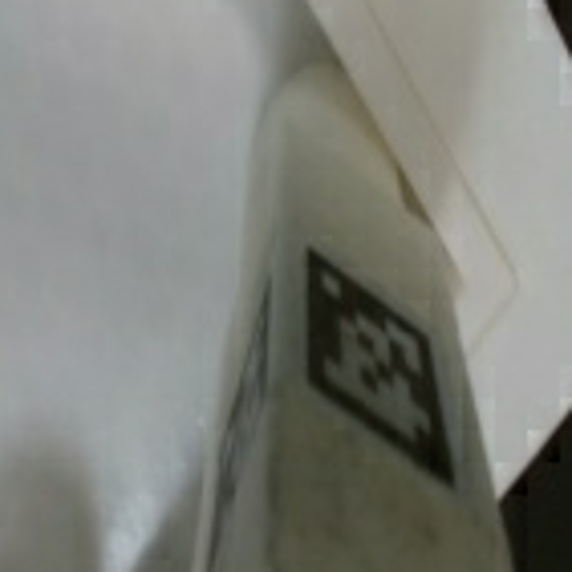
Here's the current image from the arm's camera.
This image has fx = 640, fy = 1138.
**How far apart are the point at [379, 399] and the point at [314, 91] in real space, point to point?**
59 millimetres

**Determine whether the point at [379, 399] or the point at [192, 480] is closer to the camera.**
the point at [379, 399]

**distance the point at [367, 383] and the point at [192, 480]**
94 millimetres

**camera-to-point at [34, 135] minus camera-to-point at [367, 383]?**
63 millimetres

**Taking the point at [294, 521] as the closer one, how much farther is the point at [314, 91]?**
69 millimetres

